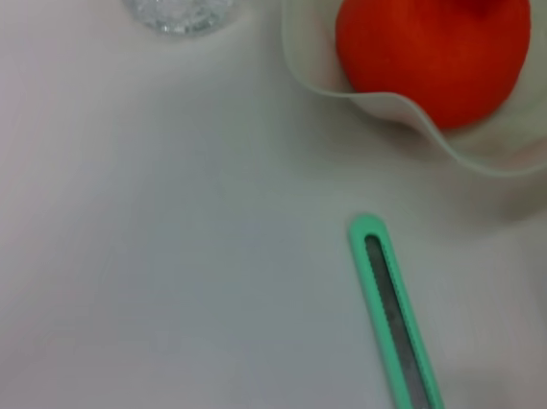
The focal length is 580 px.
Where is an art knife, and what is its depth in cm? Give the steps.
Pixel: (395, 332)
Endpoints: (374, 335), (416, 323)
Apparent size = √((416 - 374)² + (335 - 323)²) = 44 px
Physical size ≈ 1.6 cm
Depth = focal length × physical size / apparent size = 580 × 1.6 / 44 = 21.1 cm
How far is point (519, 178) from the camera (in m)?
0.260
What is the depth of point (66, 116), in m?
0.261
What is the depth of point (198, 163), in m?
0.253
